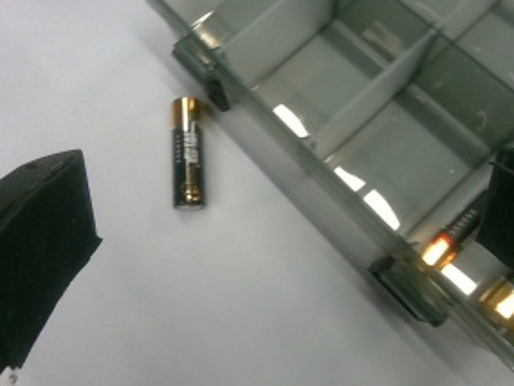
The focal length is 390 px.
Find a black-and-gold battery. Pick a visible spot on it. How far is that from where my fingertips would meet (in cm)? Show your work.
Where the fingertips would meet: at (288, 192), depth: about 11.2 cm
Black-and-gold battery: at (186, 109), depth: about 17.2 cm
Forward = object depth - fingertip depth = 17.2 - 11.2 = 6.0 cm
Right of the fingertips: about -4.0 cm
Down from the fingertips: about -3.3 cm
Straight-line distance = sqrt(forward^2 + right^2 + down^2) = sqrt(6.0^2 + (-4.0)^2 + (-3.3)^2) = 7.9 cm
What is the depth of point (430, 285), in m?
0.12
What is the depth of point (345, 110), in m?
0.13
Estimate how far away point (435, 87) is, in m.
0.16
